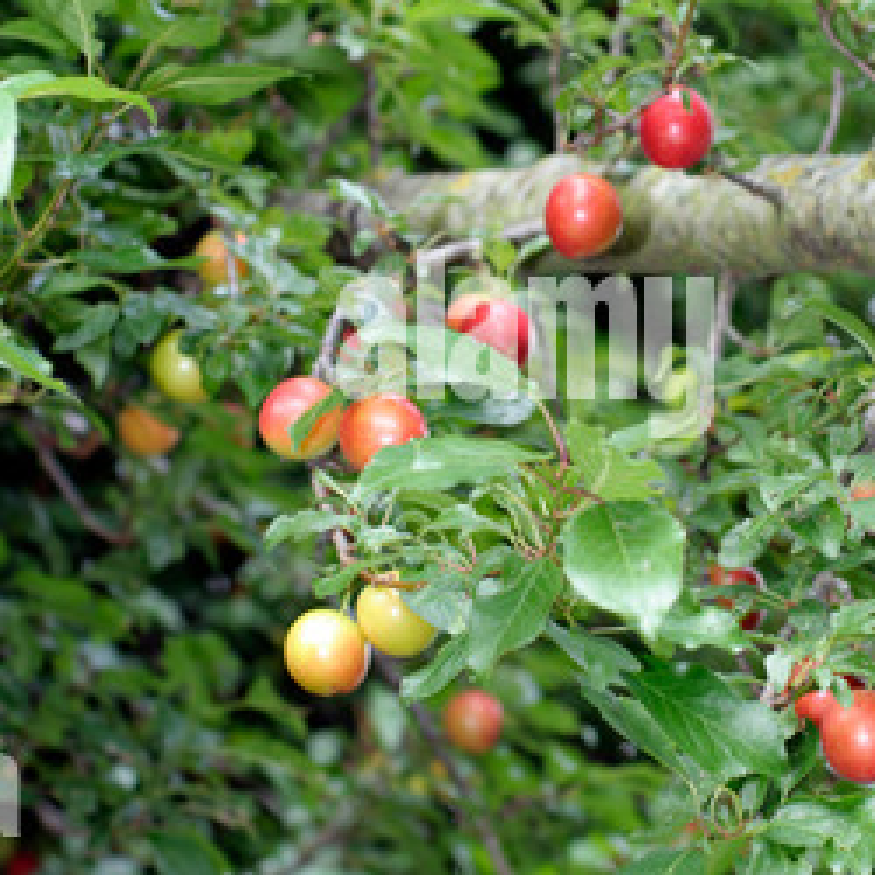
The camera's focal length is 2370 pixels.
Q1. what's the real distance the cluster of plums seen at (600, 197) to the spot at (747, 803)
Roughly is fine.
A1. Best guess: 12 in.

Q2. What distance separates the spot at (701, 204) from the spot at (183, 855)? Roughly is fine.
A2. approx 18 in

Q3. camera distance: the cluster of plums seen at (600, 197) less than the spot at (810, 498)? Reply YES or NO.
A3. NO

